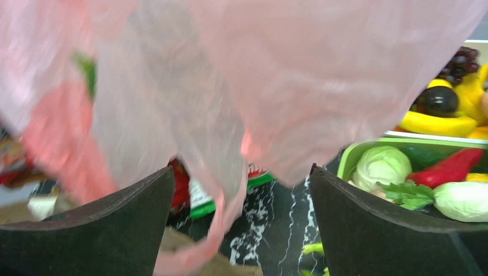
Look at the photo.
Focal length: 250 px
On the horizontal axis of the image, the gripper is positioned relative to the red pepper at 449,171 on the left.
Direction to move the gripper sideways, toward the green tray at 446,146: right.
